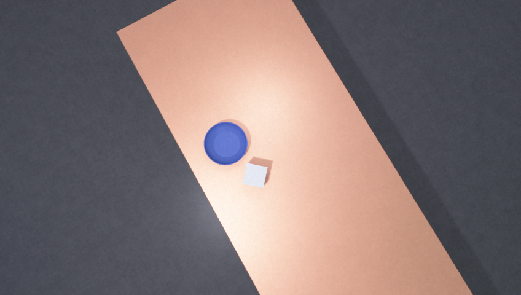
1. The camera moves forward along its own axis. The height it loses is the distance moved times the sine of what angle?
85°.
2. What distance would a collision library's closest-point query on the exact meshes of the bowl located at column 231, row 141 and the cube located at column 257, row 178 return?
23 millimetres.
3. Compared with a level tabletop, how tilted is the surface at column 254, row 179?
0°.
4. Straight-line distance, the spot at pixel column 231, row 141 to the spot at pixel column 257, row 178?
148 millimetres.
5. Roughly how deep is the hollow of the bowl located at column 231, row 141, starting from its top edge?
27 millimetres.
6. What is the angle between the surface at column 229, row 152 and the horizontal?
0°.
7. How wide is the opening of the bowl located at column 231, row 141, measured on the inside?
127 millimetres.
